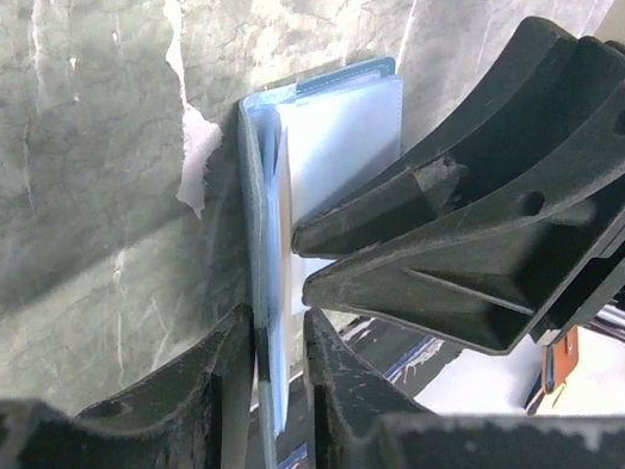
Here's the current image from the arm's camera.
Q1. From this vantage point, how far off is the spot at pixel <143, 387>?
A1. 8.6 cm

Q2. Which has the larger depth value, the spot at pixel <379, 8> or the spot at pixel <142, 236>?
A2. the spot at pixel <379, 8>

Q3. Depth of the spot at pixel <366, 378> from the viewer?
A3. 9.0 cm

